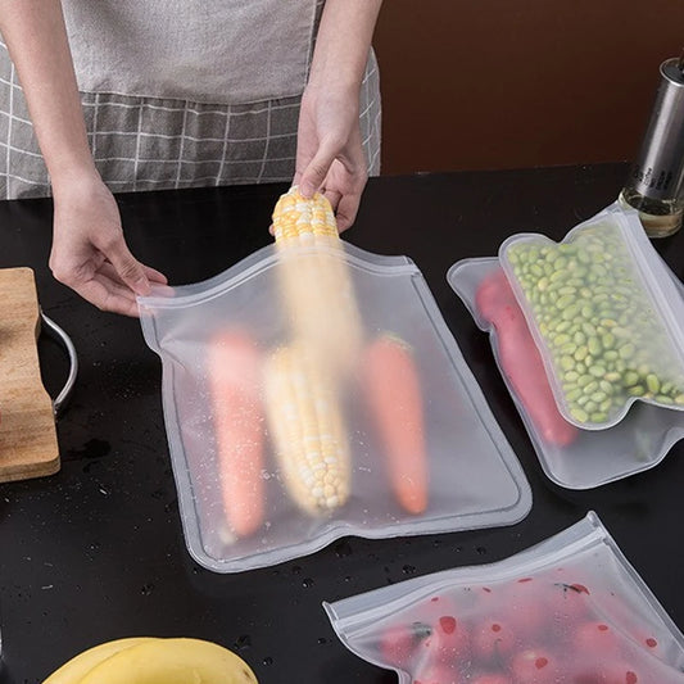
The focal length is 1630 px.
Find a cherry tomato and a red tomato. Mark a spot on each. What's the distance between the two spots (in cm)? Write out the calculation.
Cherry tomato: pixel (596, 639), depth ≈ 103.2 cm
Red tomato: pixel (403, 642), depth ≈ 103.3 cm
Difference across the image ≈ 12.2 cm
Depth difference = 103.3 - 103.2 = 0.1 cm
Total distance = sqrt(difference across the image^2 + depth difference^2) = sqrt(12.2^2 + 0.1^2) = 12.2 cm
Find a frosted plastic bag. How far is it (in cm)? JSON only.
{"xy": [320, 410], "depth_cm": 114.3}
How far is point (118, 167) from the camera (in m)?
1.433
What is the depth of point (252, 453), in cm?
113.3
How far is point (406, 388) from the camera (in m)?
1.185
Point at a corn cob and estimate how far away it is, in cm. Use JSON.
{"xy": [317, 279], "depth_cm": 120.4}
